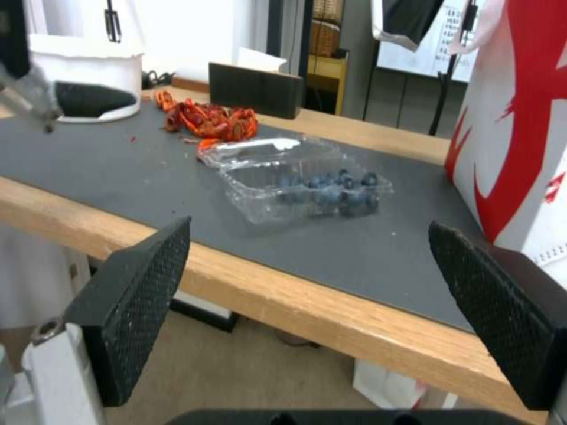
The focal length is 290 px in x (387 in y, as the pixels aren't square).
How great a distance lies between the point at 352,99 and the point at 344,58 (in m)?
0.32

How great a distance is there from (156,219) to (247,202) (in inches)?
3.80

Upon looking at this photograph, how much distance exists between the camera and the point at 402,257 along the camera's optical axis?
298 mm

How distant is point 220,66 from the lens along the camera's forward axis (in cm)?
70.7

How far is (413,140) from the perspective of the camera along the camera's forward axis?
2.301 feet

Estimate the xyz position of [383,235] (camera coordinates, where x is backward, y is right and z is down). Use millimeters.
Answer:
(-326, 113, 19)

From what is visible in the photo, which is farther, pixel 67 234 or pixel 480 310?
pixel 67 234

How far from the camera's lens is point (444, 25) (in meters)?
2.12

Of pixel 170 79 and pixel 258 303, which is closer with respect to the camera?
pixel 258 303

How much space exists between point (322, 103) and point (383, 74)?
0.57m

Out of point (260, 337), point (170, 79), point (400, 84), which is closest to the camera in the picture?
point (170, 79)

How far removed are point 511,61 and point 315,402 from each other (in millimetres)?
970

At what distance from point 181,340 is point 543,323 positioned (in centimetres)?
124.4

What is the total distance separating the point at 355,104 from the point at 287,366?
2072mm

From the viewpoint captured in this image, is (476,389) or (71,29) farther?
(71,29)

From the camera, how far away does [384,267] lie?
28.0 centimetres

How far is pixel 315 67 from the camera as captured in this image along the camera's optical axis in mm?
2292

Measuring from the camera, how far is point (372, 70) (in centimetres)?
233.6

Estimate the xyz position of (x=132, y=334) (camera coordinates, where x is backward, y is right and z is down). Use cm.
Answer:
(-7.6, -4.1, 2.4)

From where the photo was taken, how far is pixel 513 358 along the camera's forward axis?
3.01 inches

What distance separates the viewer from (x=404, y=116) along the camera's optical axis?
102.20 inches

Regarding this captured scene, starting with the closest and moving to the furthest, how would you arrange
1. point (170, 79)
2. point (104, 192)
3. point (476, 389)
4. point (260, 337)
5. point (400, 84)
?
point (476, 389)
point (104, 192)
point (170, 79)
point (260, 337)
point (400, 84)

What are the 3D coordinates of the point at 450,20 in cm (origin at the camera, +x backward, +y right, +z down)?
(-209.5, 122.4, -107.1)
